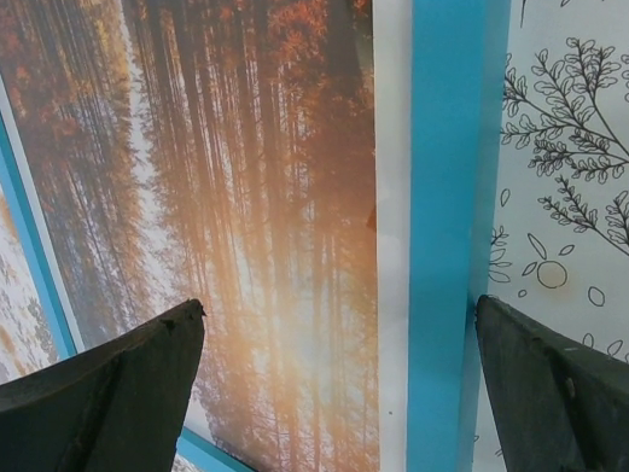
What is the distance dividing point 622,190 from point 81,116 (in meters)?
0.253

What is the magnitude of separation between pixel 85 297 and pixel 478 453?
277mm

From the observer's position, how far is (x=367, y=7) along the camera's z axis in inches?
5.60

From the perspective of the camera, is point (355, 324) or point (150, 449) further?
point (355, 324)

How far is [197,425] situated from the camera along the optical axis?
0.297m

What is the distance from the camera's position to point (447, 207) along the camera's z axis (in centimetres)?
14.5

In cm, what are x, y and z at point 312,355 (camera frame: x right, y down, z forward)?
(-0.1, 5.3, 21.0)

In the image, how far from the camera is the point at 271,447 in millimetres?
255

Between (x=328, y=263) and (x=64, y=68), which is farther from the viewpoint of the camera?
(x=64, y=68)

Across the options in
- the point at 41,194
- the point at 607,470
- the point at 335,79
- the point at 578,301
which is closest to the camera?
the point at 607,470

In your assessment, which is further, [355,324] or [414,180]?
[355,324]

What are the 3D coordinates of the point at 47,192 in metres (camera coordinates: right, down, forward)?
(-0.172, -0.028, 0.316)

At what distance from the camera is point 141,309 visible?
0.958ft

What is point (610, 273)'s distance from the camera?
0.129 metres

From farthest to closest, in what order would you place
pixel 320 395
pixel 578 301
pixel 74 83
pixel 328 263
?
pixel 74 83, pixel 320 395, pixel 328 263, pixel 578 301

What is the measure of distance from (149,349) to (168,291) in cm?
16.2

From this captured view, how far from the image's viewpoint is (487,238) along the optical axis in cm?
14.6

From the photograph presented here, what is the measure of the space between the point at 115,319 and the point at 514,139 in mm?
279

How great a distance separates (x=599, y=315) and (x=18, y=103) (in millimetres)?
330

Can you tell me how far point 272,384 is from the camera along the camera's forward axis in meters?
0.234

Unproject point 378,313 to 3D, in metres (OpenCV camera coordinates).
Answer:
(0.024, 0.029, 0.177)

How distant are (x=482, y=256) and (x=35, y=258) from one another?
33.9 cm

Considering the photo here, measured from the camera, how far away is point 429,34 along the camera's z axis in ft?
0.429
